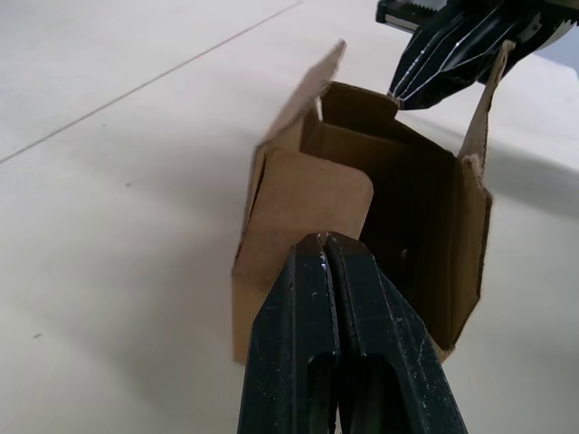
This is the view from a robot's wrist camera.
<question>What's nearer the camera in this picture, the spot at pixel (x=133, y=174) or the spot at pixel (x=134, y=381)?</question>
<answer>The nearer one is the spot at pixel (x=134, y=381).</answer>
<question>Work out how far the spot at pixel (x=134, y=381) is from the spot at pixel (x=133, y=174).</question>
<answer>~4.5 in</answer>
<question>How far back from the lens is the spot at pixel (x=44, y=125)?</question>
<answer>That's 8.2 in.</answer>
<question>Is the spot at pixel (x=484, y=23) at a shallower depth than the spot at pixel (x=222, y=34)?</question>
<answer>Yes</answer>
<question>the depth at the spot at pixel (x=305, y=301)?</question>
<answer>I'd estimate 2.5 in.</answer>
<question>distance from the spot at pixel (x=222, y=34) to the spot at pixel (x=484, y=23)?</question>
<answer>Somewhere around 10.2 in.</answer>
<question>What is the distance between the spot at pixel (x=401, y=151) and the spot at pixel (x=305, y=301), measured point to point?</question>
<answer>The distance is about 4.0 in.</answer>
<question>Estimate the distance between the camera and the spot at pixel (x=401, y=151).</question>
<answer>I'd say 5.8 in.</answer>
